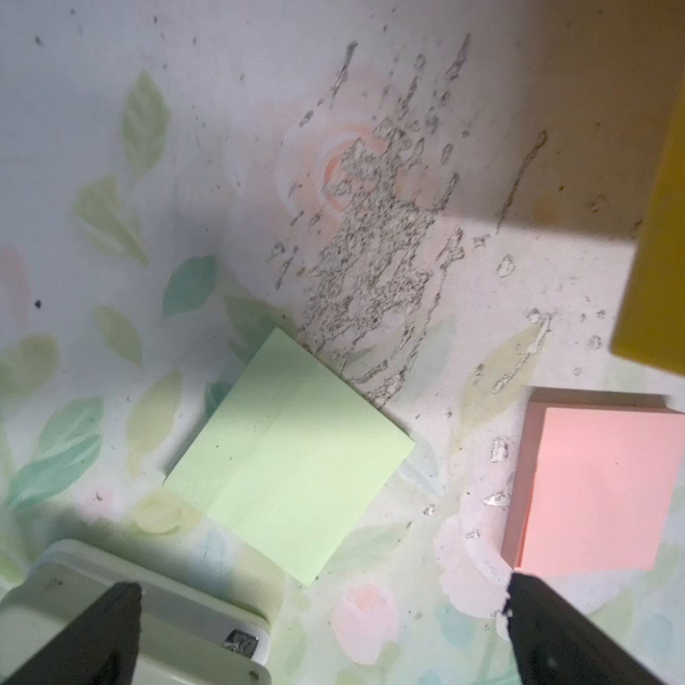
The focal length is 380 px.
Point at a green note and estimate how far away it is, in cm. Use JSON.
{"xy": [296, 452], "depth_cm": 16.1}
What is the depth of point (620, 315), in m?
0.096
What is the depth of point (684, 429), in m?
0.186
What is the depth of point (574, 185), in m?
0.162
